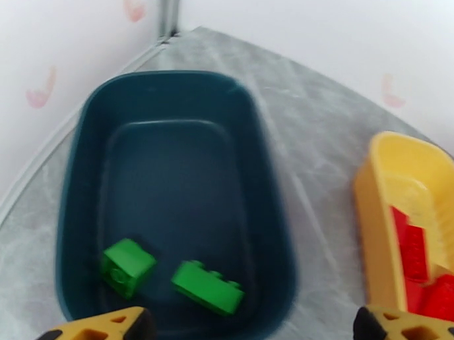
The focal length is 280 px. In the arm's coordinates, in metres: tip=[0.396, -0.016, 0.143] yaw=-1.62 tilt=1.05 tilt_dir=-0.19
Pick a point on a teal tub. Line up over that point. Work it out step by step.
Teal tub: at (274, 198)
Going straight down, the gripper lands at: (220, 331)
Gap right in the picture ≈ 0.028 m
Gap up in the picture ≈ 0.094 m
Picture right, in the arm's axes = (cos(yaw), sin(yaw)) = (cos(-1.62), sin(-1.62)) = (-0.049, -0.999)
Picture up, in the arm's axes = (-sin(yaw), cos(yaw)) = (0.999, -0.049)
Move = gap right × picture right + gap up × picture up = 0.028 × (-0.049, -0.999) + 0.094 × (0.999, -0.049) = (0.093, -0.033) m
Goal = tip + move = (0.396, -0.016) + (0.093, -0.033) = (0.489, -0.049) m
Distance to move = √(0.093² + (-0.033)²) = 0.099 m
Lined up before moving (within 0.02 m)? 0.099 ≥ 0.02, so no
